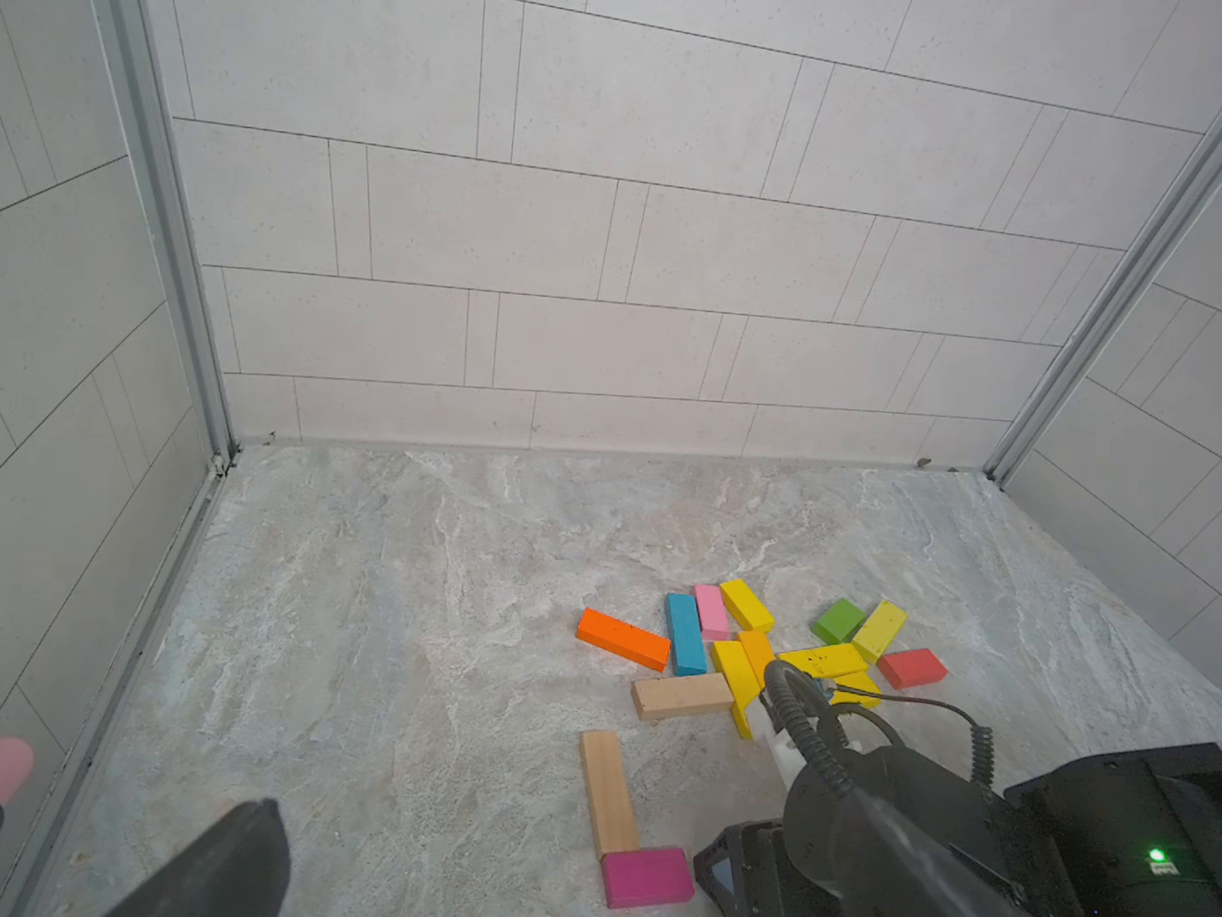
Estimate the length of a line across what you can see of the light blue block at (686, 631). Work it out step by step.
Real span ~ 8.2 cm
Edges: (682, 593), (691, 675)
Span in pixels = sqrt((691 - 682)**2 + (675 - 593)**2) = 82 px
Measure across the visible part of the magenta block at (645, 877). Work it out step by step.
Real span ~ 6.1 cm
Edges: (604, 881), (689, 874)
Span in pixels = sqrt((689 - 604)**2 + (881 - 874)**2) = 85 px
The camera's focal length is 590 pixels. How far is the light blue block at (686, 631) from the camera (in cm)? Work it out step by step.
Depth = focal length * real span / span in pixels = 590 * 8.2 / 82 = 59.0 cm
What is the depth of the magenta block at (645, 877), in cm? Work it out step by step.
Depth = focal length * real span / span in pixels = 590 * 6.1 / 85 = 42.3 cm
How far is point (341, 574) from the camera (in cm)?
56.8
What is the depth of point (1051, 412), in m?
0.893
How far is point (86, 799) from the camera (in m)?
0.395
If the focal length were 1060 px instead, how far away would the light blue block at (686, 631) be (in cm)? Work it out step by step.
Depth = focal length * real span / span in pixels = 1060 * 8.2 / 82 = 106.0 cm
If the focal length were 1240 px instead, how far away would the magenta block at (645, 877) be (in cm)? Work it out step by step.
Depth = focal length * real span / span in pixels = 1240 * 6.1 / 85 = 89.0 cm
